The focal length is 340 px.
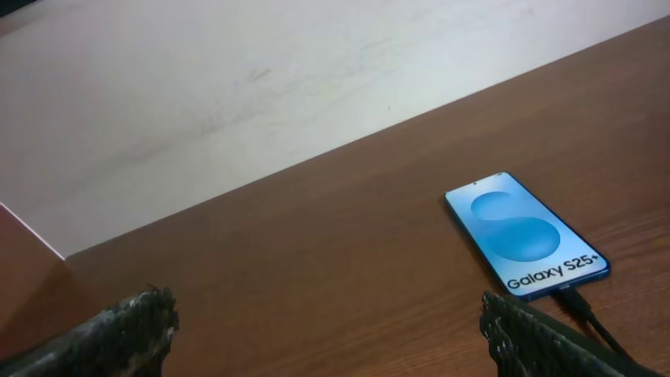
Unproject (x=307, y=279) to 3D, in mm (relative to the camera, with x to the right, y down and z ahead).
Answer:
(-31, 98, 370)

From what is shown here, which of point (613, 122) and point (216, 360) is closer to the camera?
point (216, 360)

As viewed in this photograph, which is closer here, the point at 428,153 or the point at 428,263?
the point at 428,263

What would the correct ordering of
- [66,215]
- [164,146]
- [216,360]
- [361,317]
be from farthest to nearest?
[66,215]
[164,146]
[216,360]
[361,317]

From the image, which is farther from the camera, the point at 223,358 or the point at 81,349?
the point at 223,358

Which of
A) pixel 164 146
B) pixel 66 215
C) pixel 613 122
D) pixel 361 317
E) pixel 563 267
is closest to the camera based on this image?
pixel 563 267

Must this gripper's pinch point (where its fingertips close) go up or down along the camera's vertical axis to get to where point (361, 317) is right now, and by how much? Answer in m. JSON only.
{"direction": "down", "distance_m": 0.081}

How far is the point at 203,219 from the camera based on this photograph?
1.959 feet

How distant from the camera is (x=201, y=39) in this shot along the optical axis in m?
0.53

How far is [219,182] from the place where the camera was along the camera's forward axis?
64.4 cm

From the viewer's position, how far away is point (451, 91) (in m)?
0.61

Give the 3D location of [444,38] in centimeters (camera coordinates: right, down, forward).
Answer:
(18.1, -25.1, 56.3)

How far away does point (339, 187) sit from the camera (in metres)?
0.51

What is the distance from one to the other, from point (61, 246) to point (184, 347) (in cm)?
50.9

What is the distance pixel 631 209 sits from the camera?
0.29m

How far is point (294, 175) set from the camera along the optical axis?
605 mm

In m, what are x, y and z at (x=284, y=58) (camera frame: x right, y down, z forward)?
(-0.084, -0.214, 0.553)

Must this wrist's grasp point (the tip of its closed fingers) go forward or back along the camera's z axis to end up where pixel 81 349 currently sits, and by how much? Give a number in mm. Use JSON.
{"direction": "back", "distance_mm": 33}

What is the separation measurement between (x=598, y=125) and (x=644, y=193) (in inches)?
5.47

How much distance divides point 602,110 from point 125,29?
682 millimetres

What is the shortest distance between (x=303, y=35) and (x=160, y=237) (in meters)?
0.42

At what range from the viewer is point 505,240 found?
0.999ft

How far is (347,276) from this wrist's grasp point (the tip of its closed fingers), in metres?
0.26

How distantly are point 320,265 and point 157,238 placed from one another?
372 millimetres

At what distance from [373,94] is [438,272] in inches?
14.76

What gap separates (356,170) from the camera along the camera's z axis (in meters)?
0.54

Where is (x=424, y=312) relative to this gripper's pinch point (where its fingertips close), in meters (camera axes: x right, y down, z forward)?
(0.075, 0.070, 0.189)
